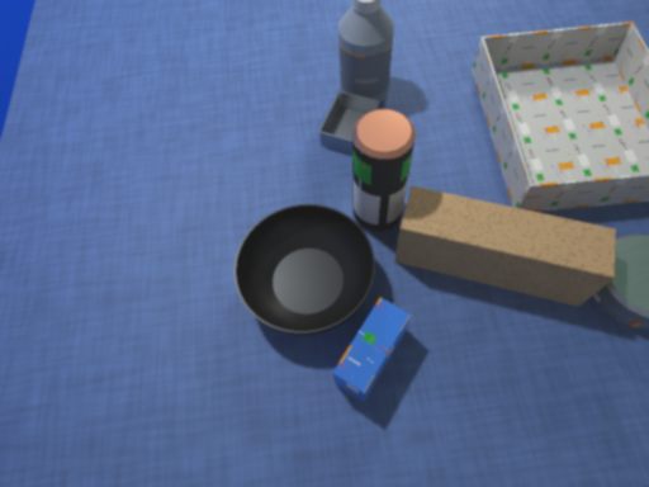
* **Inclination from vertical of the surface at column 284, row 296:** 88°
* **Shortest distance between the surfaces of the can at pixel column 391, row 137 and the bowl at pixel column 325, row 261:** 1.7 centimeters
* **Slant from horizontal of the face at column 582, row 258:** 0°
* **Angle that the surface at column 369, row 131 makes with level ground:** 0°
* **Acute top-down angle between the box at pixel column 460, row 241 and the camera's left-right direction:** 17°
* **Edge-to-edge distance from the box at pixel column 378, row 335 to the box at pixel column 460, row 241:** 5.8 centimeters
